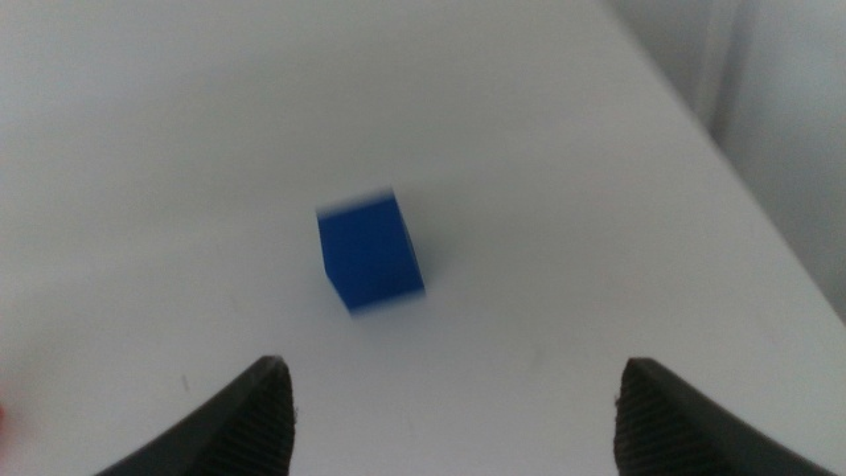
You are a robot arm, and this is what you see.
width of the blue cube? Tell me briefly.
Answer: That'd be about 2.1 inches.
